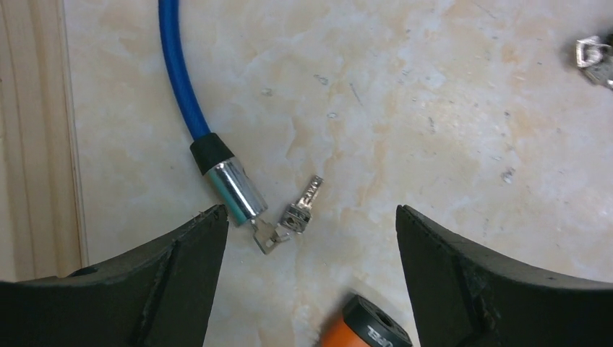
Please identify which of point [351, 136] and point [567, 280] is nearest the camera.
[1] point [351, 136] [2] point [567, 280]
[2]
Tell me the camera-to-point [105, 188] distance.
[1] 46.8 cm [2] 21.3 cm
[2]
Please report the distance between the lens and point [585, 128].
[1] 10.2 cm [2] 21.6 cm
[2]
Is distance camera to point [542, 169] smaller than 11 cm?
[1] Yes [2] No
[2]
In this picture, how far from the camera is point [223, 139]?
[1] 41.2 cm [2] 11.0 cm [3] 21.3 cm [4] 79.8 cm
[3]
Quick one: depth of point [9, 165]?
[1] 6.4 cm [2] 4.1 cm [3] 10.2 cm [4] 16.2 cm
[4]
